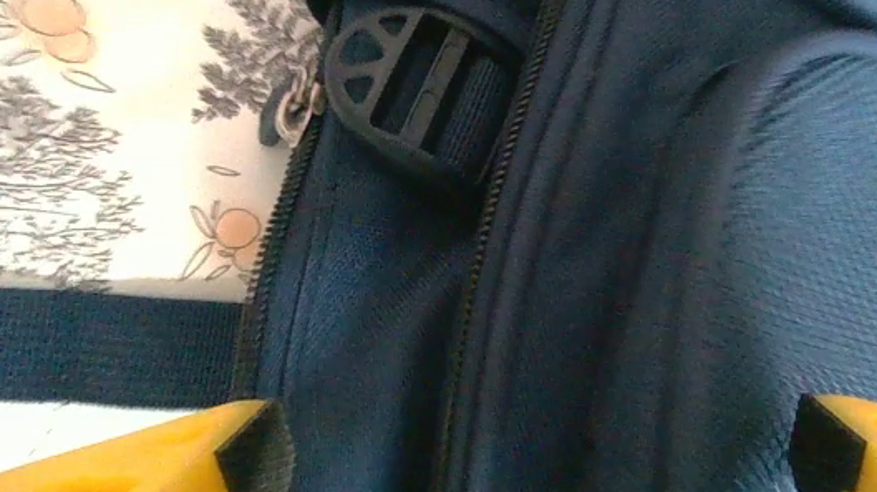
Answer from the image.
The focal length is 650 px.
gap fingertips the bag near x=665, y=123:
5.2 cm.
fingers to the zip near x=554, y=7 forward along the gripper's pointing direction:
4.4 cm.
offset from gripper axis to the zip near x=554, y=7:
Right by 0.2 cm, up by 5.2 cm.
